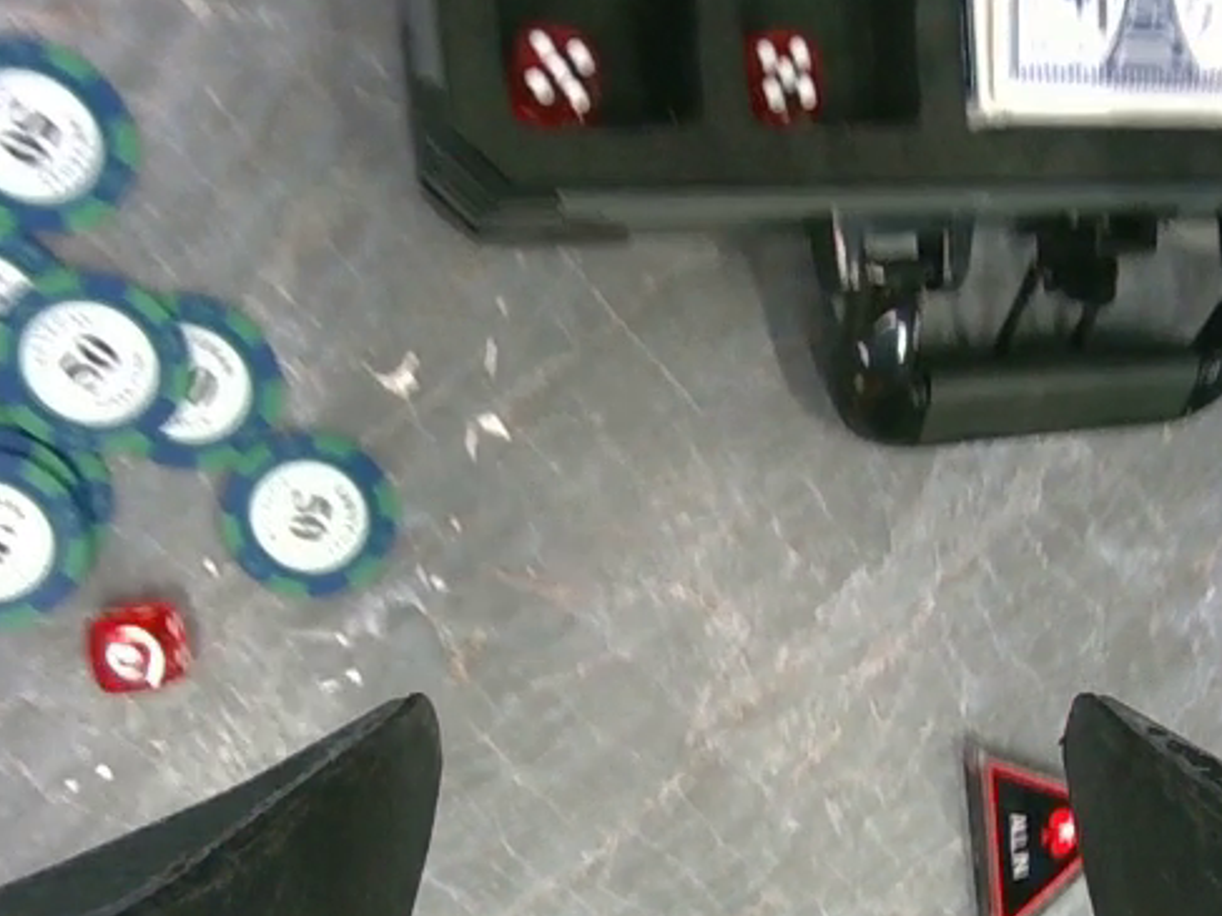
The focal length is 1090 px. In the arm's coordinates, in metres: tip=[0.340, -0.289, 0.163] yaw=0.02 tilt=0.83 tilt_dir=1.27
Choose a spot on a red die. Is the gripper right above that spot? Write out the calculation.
Red die: at (139, 631)
Spot straight below the gripper: (573, 598)
Offset right in the picture ~ -0.100 m
Offset up in the picture ~ -0.001 m
Picture right, in the arm's axes = (cos(yaw), sin(yaw)) = (cos(0.02), sin(0.02)) = (1.000, 0.020)
Picture up, in the arm's axes = (-sin(yaw), cos(yaw)) = (-0.020, 1.000)
Move = offset right * picture right + offset up * picture up = -0.100 * (1.000, 0.020) + (-0.001) * (-0.020, 1.000) = (-0.100, -0.003) m
Target = tip + move = (0.340, -0.289) + (-0.100, -0.003) = (0.240, -0.292) m
Distance to move = sqrt((-0.100)**2 + (-0.003)**2) = 0.100 m
Lined up (within 0.02 m)? 0.100 >= 0.02, so no
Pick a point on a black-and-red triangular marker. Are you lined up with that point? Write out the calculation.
Black-and-red triangular marker: at (1025, 846)
Spot straight below the gripper: (573, 598)
Offset right in the picture ~ 0.139 m
Offset up in the picture ~ -0.085 m
Picture right, in the arm's axes = (cos(yaw), sin(yaw)) = (cos(0.02), sin(0.02)) = (1.000, 0.020)
Picture up, in the arm's axes = (-sin(yaw), cos(yaw)) = (-0.020, 1.000)
Move = offset right * picture right + offset up * picture up = 0.139 * (1.000, 0.020) + (-0.085) * (-0.020, 1.000) = (0.141, -0.082) m
Target = tip + move = (0.340, -0.289) + (0.141, -0.082) = (0.481, -0.371) m
Distance to move = sqrt(0.141**2 + (-0.082)**2) = 0.163 m
Lined up (within 0.02 m)? 0.163 >= 0.02, so no
